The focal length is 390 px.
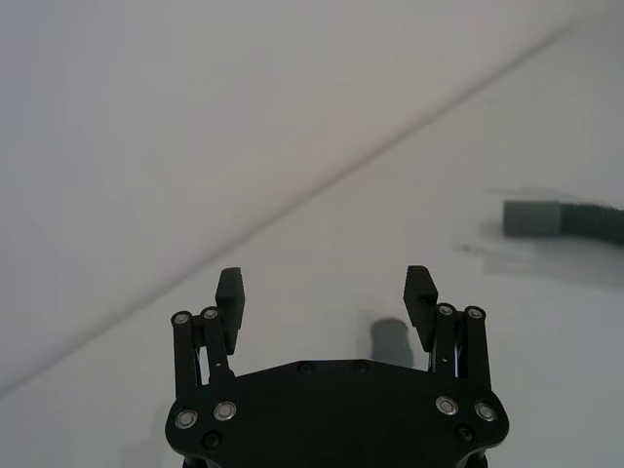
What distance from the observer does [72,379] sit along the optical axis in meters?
0.245

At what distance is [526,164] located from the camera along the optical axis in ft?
1.300

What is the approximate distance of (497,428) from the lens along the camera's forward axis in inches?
3.60

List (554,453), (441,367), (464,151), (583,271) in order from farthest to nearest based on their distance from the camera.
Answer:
(464,151), (583,271), (554,453), (441,367)

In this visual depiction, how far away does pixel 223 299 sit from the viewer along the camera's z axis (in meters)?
0.150

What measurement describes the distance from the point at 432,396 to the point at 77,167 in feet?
0.858

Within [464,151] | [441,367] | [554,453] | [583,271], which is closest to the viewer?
[441,367]

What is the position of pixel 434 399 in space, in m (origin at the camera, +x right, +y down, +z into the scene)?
(0.032, 0.043, 0.100)

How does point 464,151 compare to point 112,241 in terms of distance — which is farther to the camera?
point 464,151

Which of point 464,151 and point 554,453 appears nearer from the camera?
point 554,453

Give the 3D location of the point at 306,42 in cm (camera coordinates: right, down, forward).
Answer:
(-0.4, -17.6, 34.9)

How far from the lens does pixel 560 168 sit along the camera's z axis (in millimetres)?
385

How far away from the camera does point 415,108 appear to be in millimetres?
491

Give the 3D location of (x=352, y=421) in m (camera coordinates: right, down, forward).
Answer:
(0.010, 0.046, 0.094)

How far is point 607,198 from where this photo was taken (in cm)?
33.9

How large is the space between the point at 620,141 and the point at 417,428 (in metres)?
0.464

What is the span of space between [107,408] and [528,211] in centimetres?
33.3

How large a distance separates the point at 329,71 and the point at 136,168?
0.689ft

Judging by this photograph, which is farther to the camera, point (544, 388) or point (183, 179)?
point (183, 179)

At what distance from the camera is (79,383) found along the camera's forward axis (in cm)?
24.2

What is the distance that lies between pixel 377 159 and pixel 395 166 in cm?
2.4

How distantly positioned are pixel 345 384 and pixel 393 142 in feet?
1.296

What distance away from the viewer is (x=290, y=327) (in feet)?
0.857
